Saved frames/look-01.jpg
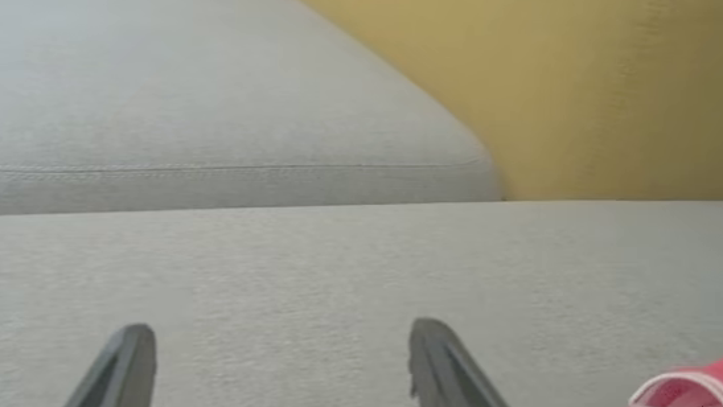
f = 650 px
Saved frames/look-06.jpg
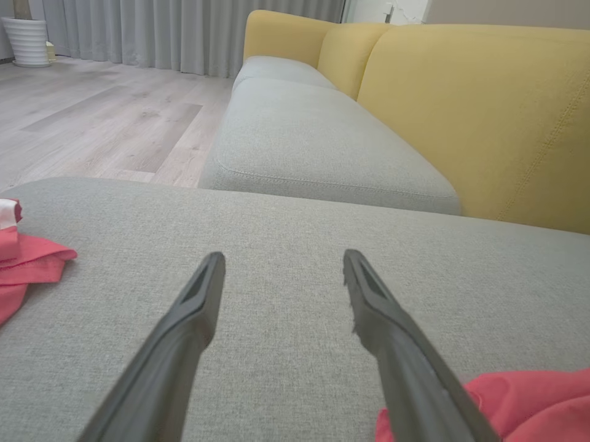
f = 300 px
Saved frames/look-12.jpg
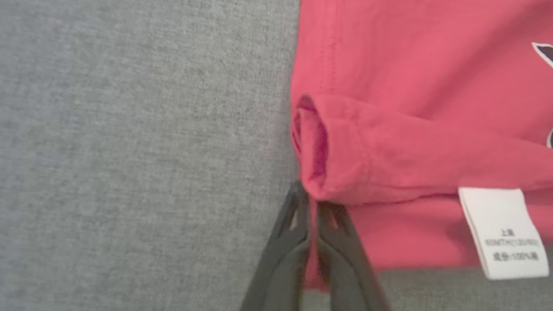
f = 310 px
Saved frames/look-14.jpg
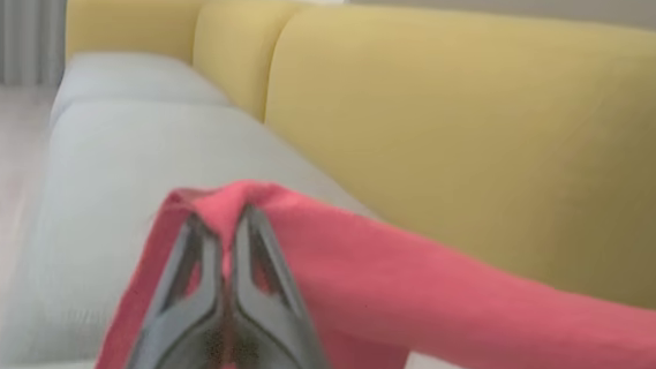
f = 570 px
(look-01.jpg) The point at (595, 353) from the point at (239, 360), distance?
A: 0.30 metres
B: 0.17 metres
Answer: B: 0.17 metres
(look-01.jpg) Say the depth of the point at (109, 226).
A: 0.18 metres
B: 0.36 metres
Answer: B: 0.36 metres
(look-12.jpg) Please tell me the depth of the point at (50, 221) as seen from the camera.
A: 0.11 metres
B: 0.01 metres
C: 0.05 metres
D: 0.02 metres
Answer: A: 0.11 metres
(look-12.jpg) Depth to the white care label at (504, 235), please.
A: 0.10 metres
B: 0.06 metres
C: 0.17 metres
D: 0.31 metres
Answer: A: 0.10 metres
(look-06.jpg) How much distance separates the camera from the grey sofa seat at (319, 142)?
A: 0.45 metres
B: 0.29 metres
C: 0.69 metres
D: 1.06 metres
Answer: C: 0.69 metres
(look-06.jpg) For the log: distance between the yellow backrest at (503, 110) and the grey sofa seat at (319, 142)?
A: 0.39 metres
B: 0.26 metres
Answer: A: 0.39 metres
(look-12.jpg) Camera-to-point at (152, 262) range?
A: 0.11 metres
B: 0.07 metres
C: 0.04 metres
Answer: A: 0.11 metres
